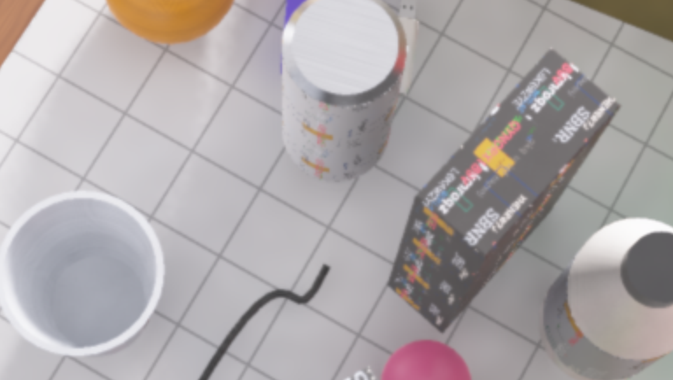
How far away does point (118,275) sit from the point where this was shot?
79.5 centimeters
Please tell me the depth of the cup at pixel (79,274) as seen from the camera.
79.5 centimeters
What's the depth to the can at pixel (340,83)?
68.6 centimeters
